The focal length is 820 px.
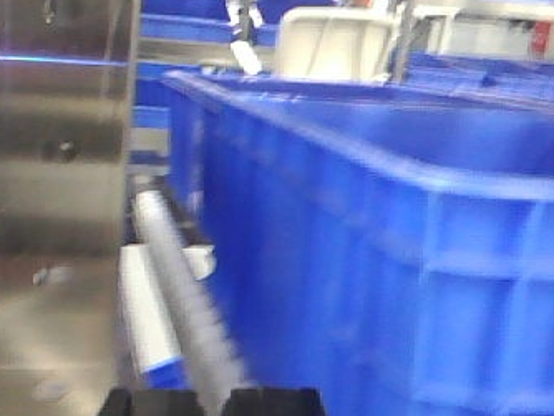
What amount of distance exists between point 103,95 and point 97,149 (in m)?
0.018

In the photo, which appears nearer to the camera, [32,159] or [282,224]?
[32,159]

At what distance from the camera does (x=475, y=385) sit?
0.967ft

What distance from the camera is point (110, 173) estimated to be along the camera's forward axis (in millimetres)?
272

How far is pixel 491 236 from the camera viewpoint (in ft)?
0.907

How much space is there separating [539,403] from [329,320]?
0.096 m

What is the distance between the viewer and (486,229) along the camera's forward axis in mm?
275

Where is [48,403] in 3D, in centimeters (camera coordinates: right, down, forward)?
(-9.1, 7.8, 32.1)

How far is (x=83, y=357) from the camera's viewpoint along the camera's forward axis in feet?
0.990

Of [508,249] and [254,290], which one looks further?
[254,290]

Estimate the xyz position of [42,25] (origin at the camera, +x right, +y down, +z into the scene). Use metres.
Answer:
(-0.074, -0.058, 0.254)

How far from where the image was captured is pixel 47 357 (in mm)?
307

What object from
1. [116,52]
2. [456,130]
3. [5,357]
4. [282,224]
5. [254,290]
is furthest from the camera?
[456,130]

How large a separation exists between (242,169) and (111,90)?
0.872 ft

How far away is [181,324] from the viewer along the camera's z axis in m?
0.549

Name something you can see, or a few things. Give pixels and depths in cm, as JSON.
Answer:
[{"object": "big blue bin", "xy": [483, 282], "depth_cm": 28.3}]

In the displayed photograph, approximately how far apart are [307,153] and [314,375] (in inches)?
4.04

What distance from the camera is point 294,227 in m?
0.407
